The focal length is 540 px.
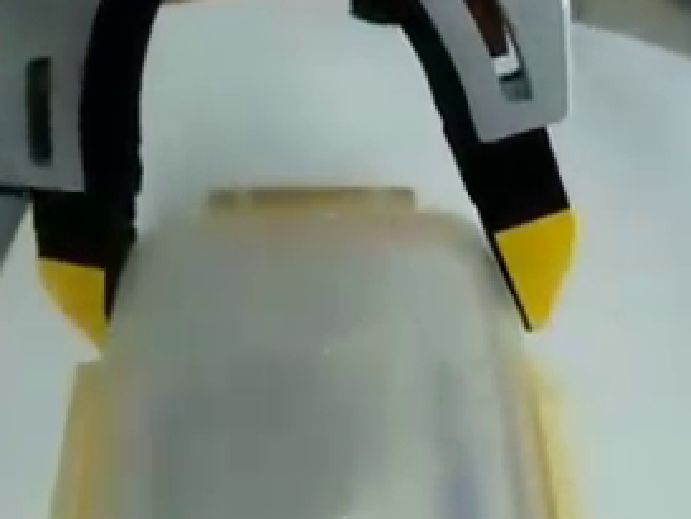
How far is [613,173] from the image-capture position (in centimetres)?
31.4

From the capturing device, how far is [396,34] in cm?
42.2

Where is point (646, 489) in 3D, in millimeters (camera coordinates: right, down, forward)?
(123, 83, 176)

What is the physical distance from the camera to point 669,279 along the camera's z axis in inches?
10.03

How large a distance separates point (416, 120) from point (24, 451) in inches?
10.98

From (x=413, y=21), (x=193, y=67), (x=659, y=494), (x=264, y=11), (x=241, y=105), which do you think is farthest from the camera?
(x=264, y=11)

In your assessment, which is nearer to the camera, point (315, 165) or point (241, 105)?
point (315, 165)

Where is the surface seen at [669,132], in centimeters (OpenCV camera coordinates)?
(25.5, -12.0, 37.0)

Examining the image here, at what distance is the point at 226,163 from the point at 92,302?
162mm

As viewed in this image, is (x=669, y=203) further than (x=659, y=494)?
Yes

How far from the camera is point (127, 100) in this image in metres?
0.118

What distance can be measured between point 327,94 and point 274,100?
0.112 ft

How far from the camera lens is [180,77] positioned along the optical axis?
364 millimetres

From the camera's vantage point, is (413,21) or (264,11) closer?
(413,21)

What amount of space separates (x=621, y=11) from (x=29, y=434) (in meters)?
3.886

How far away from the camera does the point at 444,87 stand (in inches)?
4.21

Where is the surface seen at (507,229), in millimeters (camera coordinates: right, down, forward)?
(37, -8, 122)

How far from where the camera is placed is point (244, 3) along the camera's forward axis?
0.470 metres

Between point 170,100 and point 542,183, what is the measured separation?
292 millimetres

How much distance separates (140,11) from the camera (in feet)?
0.340

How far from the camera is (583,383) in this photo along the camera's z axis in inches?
8.14

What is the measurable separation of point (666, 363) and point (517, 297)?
13.7 cm

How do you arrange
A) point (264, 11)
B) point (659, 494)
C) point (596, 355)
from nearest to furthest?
point (659, 494) → point (596, 355) → point (264, 11)
